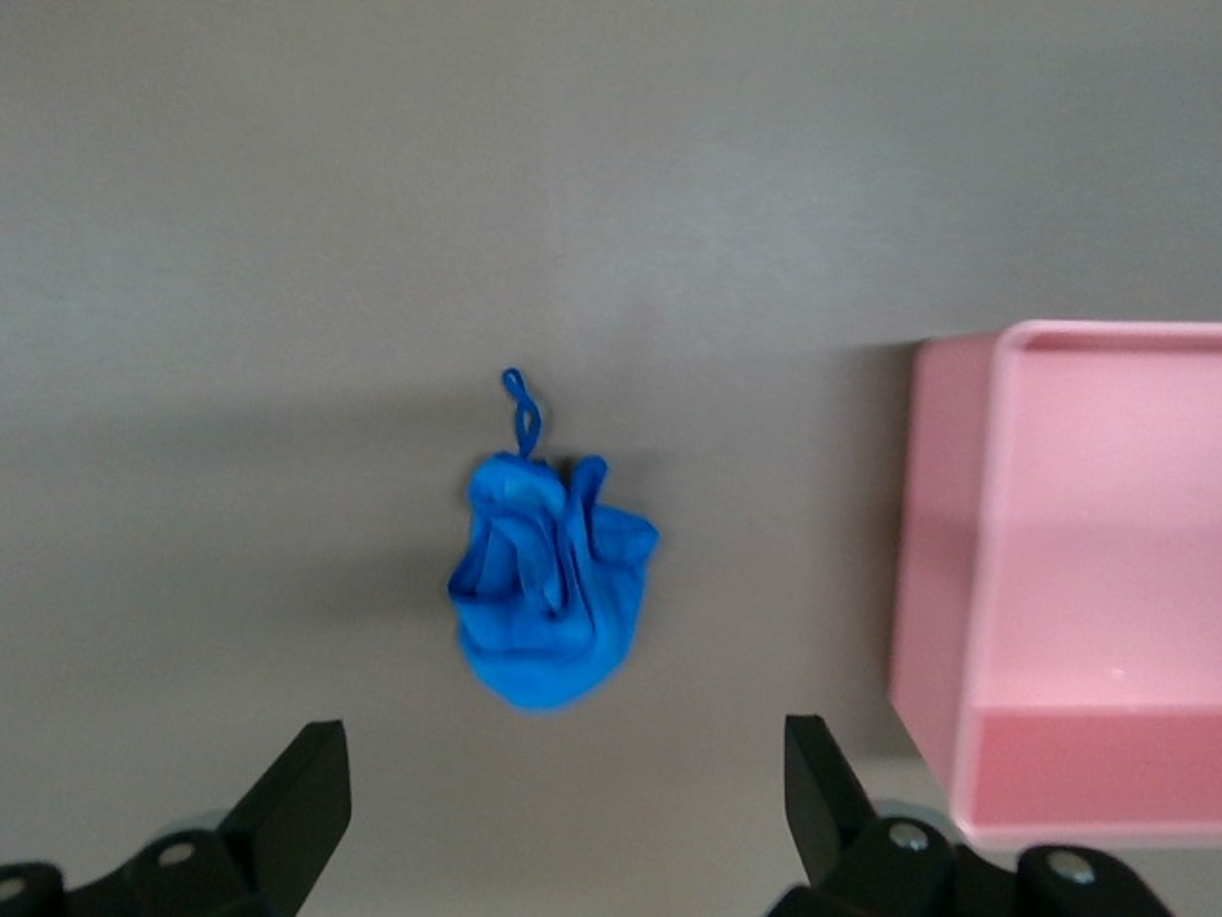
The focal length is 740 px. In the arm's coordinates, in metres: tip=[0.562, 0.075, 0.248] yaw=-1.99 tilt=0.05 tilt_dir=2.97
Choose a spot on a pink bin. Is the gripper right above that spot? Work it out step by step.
Pink bin: at (1058, 648)
Spot straight below the gripper: (584, 513)
Error right in the picture ~ 0.280 m
Error up in the picture ~ -0.098 m
Picture right, in the arm's axes = (cos(yaw), sin(yaw)) = (cos(-1.99), sin(-1.99)) = (-0.407, -0.913)
Picture up, in the arm's axes = (-sin(yaw), cos(yaw)) = (0.913, -0.407)
Move = error right * picture right + error up * picture up = 0.280 * (-0.407, -0.913) + (-0.098) * (0.913, -0.407) = (-0.203, -0.216) m
Goal = tip + move = (0.562, 0.075) + (-0.203, -0.216) = (0.359, -0.141) m
Length of the move = sqrt((-0.203)**2 + (-0.216)**2) = 0.296 m
Lined up (within 0.02 m)? 0.296 >= 0.02, so no
